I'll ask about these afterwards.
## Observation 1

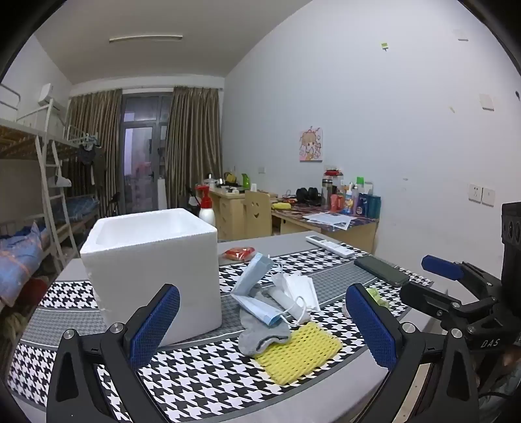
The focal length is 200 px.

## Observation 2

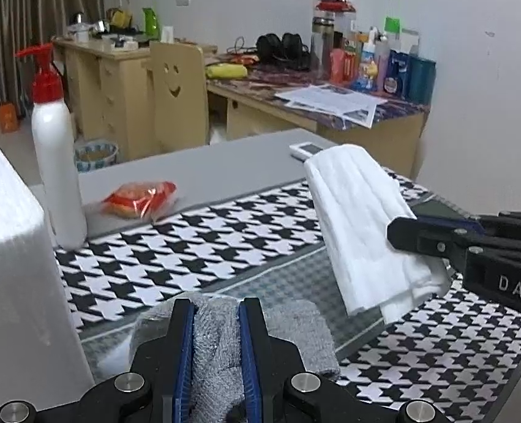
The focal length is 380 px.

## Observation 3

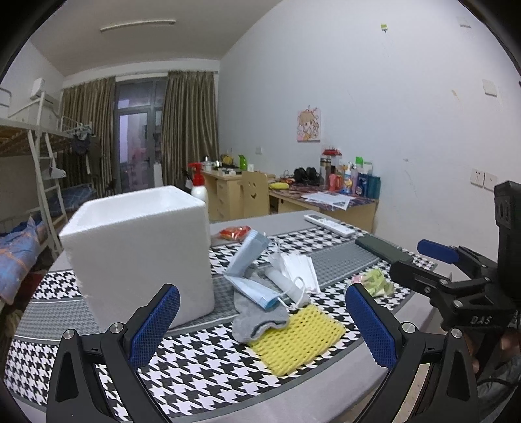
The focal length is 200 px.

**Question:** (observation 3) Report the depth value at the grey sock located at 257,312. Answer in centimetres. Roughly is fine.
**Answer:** 26 centimetres

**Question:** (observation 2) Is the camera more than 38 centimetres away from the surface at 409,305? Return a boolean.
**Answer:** False

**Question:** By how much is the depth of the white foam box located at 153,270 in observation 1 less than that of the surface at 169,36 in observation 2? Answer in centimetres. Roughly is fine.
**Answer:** 157 centimetres

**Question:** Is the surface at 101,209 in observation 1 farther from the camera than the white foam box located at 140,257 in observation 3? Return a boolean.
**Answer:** True

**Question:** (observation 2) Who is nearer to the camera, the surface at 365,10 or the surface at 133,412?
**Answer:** The surface at 133,412

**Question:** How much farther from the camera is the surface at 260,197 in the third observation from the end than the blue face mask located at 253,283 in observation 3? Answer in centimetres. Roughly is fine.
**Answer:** 103 centimetres

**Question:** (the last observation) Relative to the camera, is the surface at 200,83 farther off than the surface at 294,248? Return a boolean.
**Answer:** True

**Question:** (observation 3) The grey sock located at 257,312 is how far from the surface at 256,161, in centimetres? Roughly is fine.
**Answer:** 240 centimetres

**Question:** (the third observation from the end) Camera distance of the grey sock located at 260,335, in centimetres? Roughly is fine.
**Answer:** 26 centimetres

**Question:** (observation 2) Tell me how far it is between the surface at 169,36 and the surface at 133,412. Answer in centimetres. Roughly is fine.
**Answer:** 200 centimetres

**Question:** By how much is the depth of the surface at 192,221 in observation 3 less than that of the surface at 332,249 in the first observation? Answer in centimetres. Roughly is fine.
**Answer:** 39 centimetres

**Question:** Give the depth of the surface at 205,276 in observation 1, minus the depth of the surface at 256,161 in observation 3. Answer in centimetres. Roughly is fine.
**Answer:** -222 centimetres

